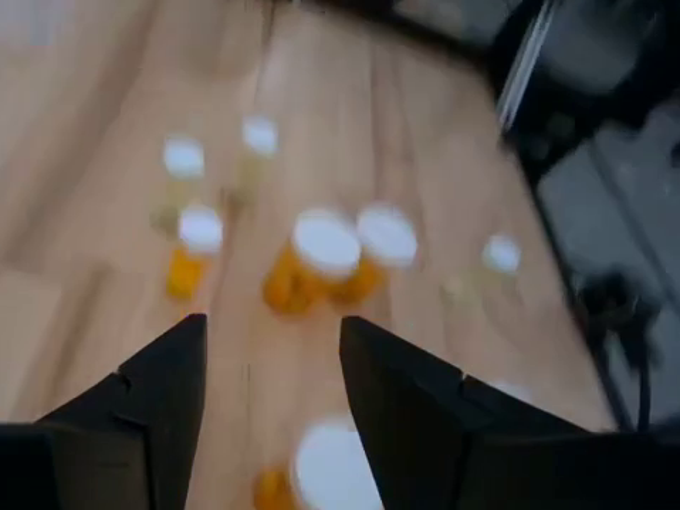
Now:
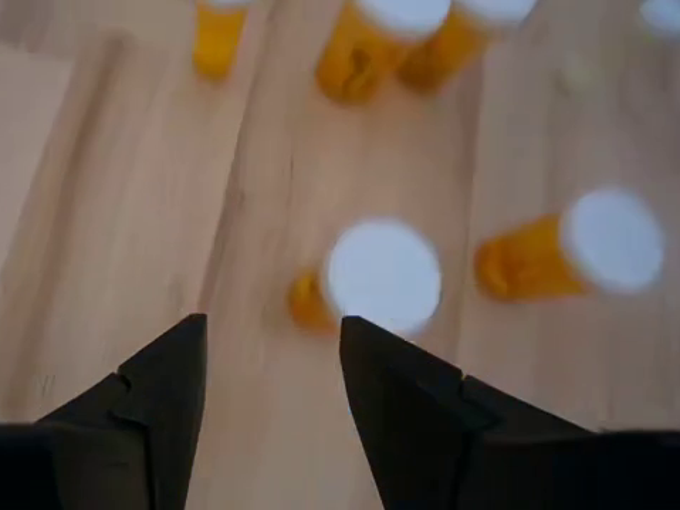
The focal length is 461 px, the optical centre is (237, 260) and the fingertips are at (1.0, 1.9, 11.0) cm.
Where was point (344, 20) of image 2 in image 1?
[283, 256]
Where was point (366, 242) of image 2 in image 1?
[326, 444]
